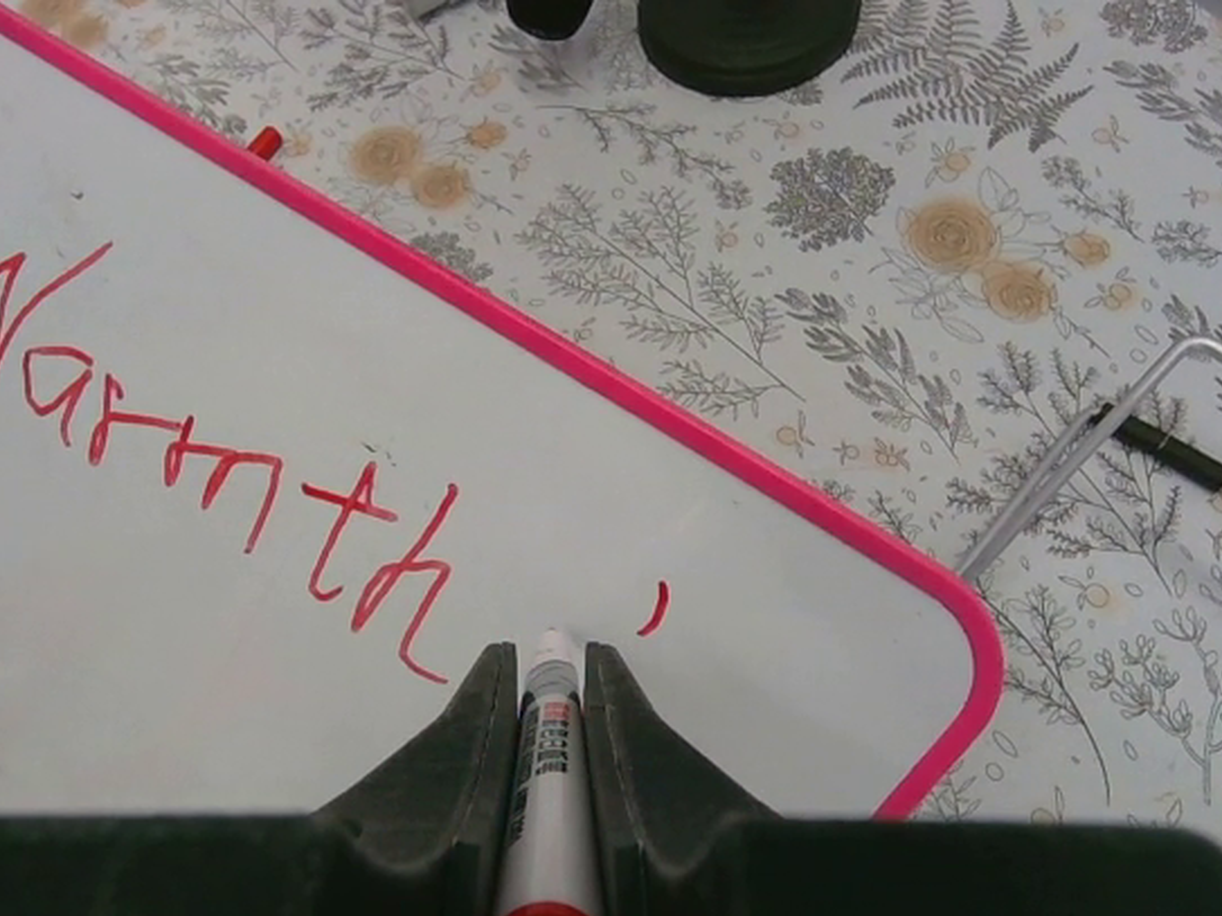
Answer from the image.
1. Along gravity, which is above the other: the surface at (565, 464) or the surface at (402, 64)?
The surface at (565, 464)
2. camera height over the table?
34.8 cm
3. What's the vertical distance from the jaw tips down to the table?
20.4 cm
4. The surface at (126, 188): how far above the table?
19.2 cm
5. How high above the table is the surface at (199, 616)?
12.8 cm
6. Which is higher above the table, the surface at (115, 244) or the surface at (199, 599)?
The surface at (115, 244)
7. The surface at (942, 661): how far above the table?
15.9 cm
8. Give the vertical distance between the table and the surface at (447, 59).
0.0 cm
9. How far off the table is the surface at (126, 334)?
17.0 cm
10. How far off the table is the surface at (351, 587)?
14.1 cm
